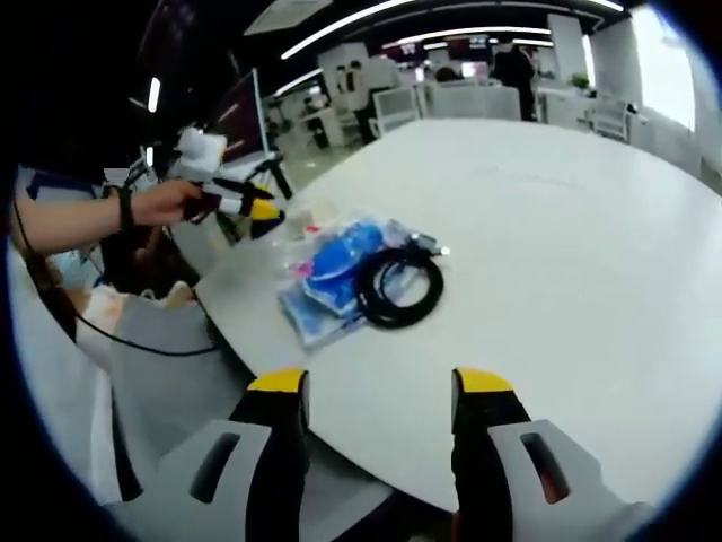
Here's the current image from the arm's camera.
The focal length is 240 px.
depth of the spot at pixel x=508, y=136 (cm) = 62.0
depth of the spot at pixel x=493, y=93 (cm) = 78.6
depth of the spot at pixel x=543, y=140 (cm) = 54.7
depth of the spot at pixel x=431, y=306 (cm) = 25.2
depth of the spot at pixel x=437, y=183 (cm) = 47.0
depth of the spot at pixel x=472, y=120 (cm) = 85.8
